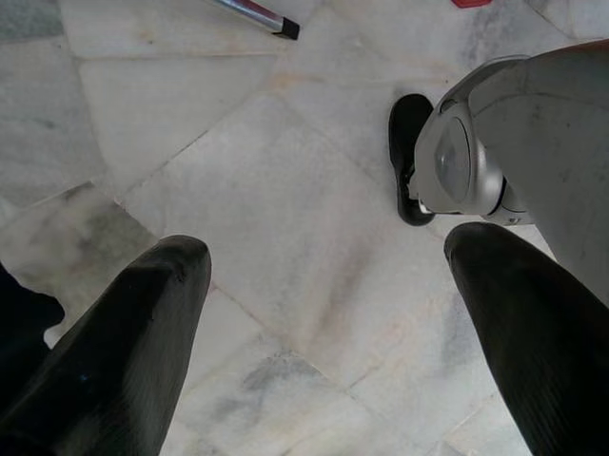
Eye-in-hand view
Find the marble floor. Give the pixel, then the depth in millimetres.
column 258, row 190, 602 millimetres
